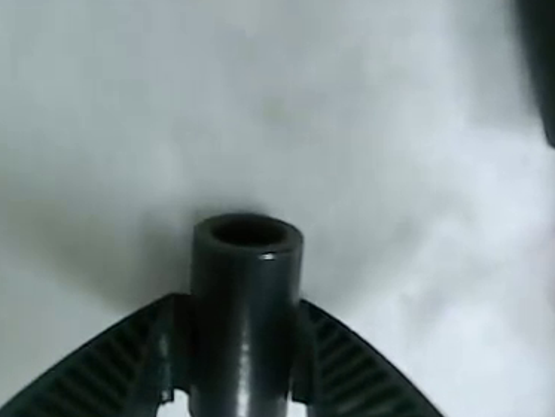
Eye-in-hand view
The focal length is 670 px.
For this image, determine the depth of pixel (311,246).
about 0.115m

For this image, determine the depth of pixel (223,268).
about 0.108m

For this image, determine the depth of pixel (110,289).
about 0.116m

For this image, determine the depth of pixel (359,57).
about 0.104m

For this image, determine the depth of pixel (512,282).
about 0.119m

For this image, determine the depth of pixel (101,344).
about 0.110m

